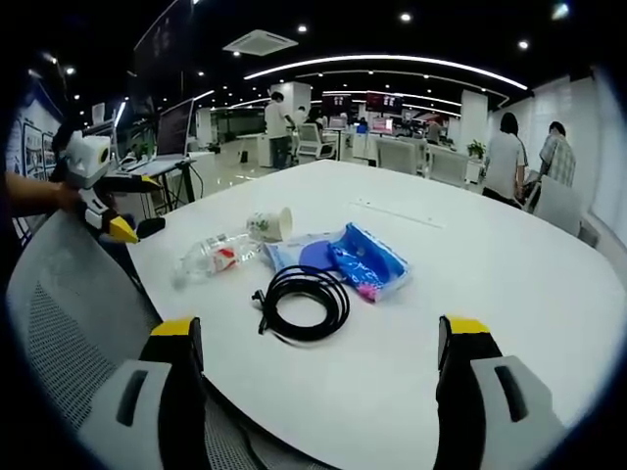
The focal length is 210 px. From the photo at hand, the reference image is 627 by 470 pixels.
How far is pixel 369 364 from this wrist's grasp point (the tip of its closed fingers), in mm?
135

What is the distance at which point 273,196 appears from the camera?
2.223 ft

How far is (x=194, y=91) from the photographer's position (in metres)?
4.121

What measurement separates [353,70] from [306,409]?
6171mm

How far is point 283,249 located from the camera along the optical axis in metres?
0.383

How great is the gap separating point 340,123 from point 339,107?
0.332 meters

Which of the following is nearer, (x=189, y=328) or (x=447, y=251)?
(x=189, y=328)

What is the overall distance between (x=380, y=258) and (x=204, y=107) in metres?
6.563

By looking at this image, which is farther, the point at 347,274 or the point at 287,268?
the point at 347,274

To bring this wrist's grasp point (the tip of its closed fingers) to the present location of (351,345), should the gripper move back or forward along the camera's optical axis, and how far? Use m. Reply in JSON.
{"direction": "forward", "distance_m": 0.101}

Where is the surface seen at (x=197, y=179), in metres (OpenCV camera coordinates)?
(-1.252, -0.542, 1.860)

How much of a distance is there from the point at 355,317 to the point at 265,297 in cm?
12.7

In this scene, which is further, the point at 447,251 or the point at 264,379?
the point at 447,251

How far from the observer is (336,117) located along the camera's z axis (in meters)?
3.444

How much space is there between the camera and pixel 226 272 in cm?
34.2

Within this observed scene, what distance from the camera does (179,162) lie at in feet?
2.022

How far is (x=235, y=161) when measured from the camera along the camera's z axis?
465.5cm

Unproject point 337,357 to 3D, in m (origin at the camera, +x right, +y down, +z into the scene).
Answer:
(0.024, 0.150, 0.213)

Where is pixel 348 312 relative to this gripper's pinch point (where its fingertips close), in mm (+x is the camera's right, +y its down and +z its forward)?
(29, 50, 125)

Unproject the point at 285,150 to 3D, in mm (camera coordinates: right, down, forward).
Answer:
(-607, -1550, 3714)

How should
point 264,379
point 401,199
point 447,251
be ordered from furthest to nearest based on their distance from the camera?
point 401,199 → point 447,251 → point 264,379

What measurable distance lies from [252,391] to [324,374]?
84mm

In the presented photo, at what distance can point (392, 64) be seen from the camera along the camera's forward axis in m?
3.549

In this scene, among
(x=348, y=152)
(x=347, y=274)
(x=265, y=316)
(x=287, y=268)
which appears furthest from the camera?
(x=348, y=152)

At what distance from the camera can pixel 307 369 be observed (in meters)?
0.198

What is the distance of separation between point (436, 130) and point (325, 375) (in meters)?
6.076

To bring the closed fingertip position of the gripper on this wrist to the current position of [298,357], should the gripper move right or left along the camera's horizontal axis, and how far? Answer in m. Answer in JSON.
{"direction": "left", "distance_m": 0.034}
